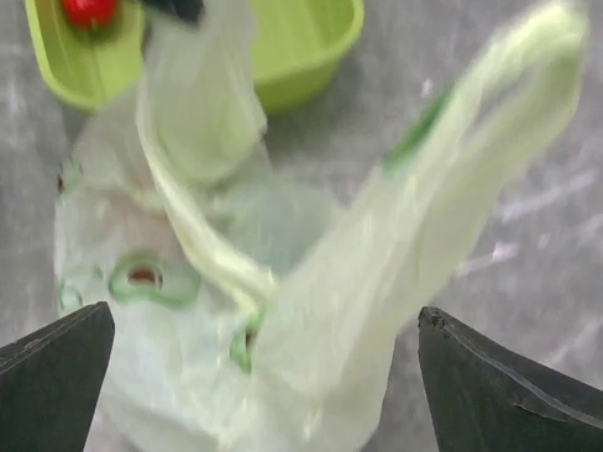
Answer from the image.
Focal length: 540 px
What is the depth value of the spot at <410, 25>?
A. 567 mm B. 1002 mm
A
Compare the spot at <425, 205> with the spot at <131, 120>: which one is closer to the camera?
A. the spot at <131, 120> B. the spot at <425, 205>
B
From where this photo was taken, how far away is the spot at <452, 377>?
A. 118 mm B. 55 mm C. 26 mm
A
